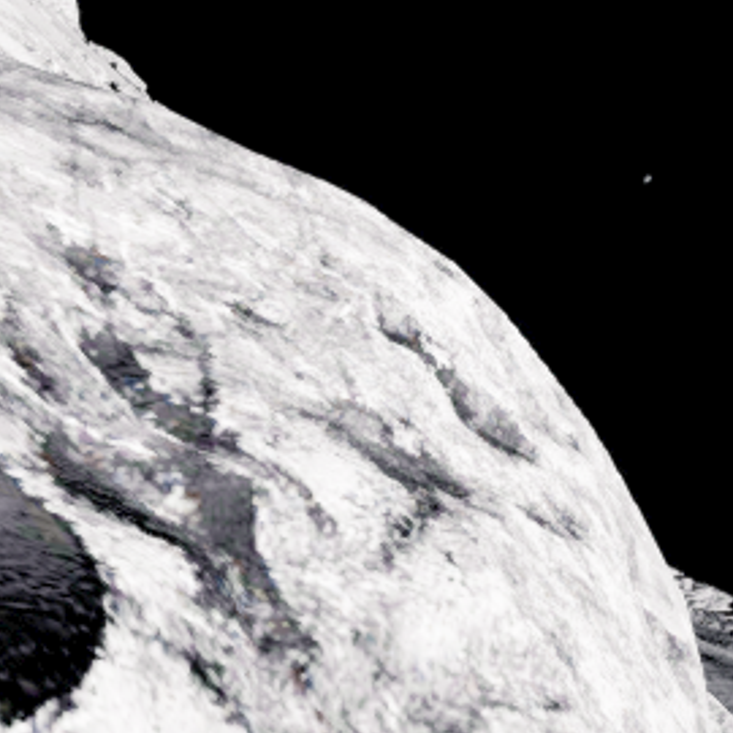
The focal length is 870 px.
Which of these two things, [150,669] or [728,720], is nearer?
[150,669]

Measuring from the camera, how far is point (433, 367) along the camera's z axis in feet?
17.2

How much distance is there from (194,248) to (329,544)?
6.40ft

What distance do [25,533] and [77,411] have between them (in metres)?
0.90

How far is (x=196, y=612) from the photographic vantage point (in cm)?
262

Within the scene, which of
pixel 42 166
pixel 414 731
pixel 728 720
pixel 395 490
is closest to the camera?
pixel 414 731

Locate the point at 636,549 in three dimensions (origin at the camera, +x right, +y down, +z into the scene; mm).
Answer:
(1943, 1378, 6426)

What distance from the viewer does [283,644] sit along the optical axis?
2879mm

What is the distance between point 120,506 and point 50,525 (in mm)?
424

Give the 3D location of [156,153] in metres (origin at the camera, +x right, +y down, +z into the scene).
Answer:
(-1.27, -1.22, 5.23)

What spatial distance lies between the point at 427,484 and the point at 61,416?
74.1 inches

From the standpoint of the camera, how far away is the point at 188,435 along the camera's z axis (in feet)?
11.2

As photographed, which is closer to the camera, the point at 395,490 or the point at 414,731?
the point at 414,731

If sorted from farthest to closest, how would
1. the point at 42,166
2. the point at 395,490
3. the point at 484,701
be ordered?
the point at 42,166
the point at 395,490
the point at 484,701

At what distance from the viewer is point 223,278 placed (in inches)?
181

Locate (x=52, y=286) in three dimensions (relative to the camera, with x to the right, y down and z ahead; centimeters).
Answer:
(-134, -32, 364)

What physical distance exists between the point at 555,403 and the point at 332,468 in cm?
321

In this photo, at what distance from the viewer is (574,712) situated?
11.6ft

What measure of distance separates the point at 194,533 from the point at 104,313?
1227 mm

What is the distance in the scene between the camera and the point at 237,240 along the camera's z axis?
4.94m

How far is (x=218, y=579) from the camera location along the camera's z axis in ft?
9.43

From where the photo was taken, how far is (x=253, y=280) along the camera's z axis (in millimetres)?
4761
